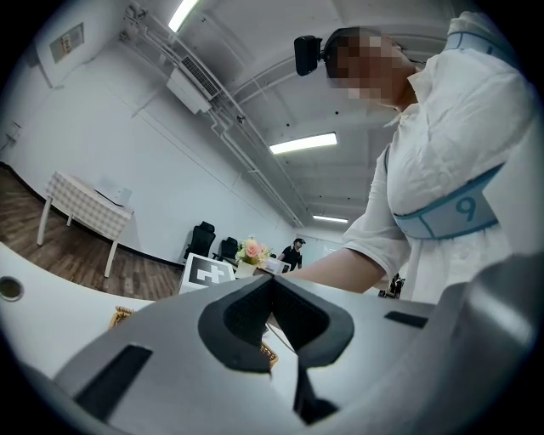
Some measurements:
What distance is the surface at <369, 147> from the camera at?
It's about 2162 mm away.
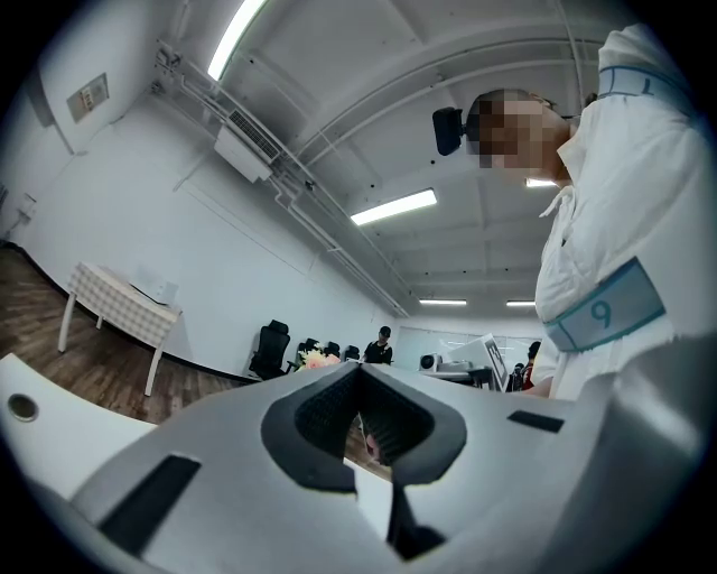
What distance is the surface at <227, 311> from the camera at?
It's about 2022 mm away.
